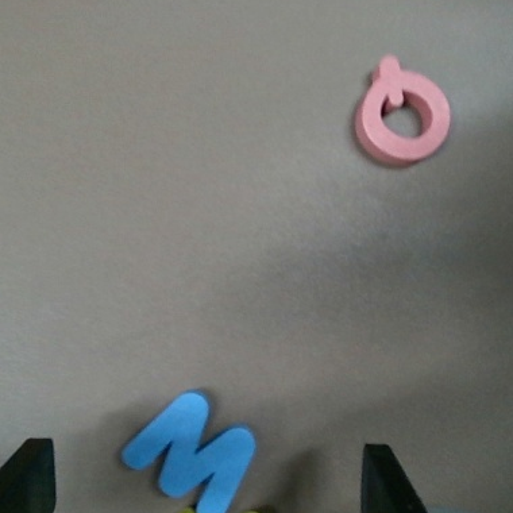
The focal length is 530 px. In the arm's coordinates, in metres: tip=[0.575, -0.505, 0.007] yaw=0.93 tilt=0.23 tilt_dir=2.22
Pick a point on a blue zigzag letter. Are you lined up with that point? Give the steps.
Blue zigzag letter: at (218, 465)
Going straight down, the gripper lands at: (209, 466)
Gap right in the picture ≈ 0.004 m
Gap up in the picture ≈ 0.000 m
Picture right, in the arm's axes = (cos(yaw), sin(yaw)) = (cos(0.93), sin(0.93)) = (0.598, 0.802)
Picture up, in the arm's axes = (-sin(yaw), cos(yaw)) = (-0.802, 0.598)
Move = gap right × picture right + gap up × picture up = 0.004 × (0.598, 0.802) + 0.000 × (-0.802, 0.598) = (0.002, 0.003) m
Goal = tip + move = (0.575, -0.505) + (0.002, 0.003) = (0.577, -0.502) m
Distance to move = √(0.002² + 0.003²) = 0.004 m
Lined up (within 0.02 m)? 0.004 < 0.02, so yes
